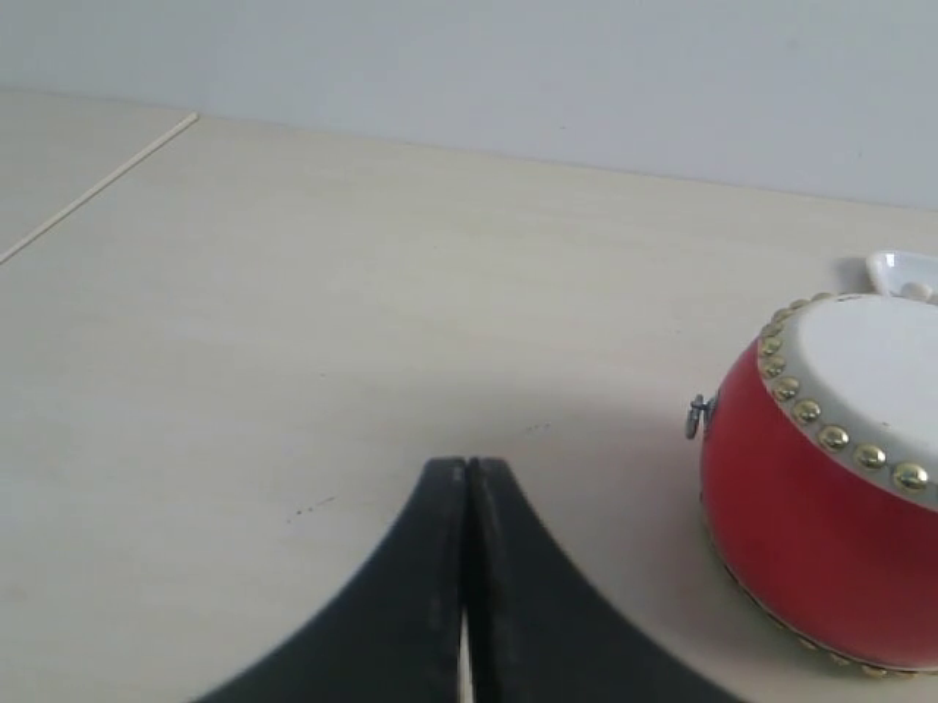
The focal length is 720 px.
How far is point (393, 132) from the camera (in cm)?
70.2
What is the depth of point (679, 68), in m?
0.627
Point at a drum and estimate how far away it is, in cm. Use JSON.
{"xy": [828, 504], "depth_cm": 24.7}
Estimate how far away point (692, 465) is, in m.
0.361
